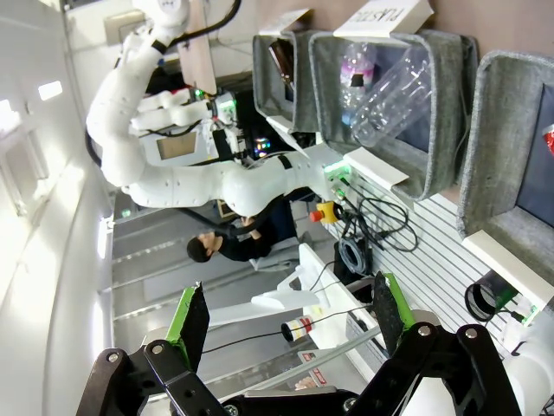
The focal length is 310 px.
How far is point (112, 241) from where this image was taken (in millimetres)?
3927

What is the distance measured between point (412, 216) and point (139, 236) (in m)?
4.18

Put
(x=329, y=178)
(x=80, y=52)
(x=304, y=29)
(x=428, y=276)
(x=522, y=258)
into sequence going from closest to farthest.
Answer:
1. (x=522, y=258)
2. (x=304, y=29)
3. (x=428, y=276)
4. (x=329, y=178)
5. (x=80, y=52)

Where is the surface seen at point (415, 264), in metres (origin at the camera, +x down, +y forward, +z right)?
(0.138, 0.796, 0.379)

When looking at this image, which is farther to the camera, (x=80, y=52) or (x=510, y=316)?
(x=80, y=52)

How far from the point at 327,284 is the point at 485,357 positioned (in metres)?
1.04

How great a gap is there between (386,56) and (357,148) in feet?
0.60

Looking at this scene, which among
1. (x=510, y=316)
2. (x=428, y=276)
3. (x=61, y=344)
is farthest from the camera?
(x=61, y=344)

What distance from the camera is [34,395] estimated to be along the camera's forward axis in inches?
53.76

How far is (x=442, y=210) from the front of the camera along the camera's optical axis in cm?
64.2

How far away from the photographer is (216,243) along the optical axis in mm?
2430

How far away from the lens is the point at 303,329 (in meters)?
1.29

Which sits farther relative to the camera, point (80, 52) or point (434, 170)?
point (80, 52)

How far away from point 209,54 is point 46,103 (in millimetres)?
2643

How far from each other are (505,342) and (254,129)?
1865mm

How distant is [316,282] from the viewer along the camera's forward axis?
112.0cm

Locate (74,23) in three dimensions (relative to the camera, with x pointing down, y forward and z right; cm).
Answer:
(-290.7, 348.4, -309.1)

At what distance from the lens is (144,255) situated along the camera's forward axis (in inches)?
154.33

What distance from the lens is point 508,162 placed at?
11.99 inches

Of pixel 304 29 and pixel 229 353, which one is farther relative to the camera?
pixel 229 353

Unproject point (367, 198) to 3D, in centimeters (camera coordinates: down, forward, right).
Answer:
(-4.2, 87.2, 25.8)

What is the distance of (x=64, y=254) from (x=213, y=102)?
2213 millimetres

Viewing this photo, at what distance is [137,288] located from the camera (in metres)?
3.42
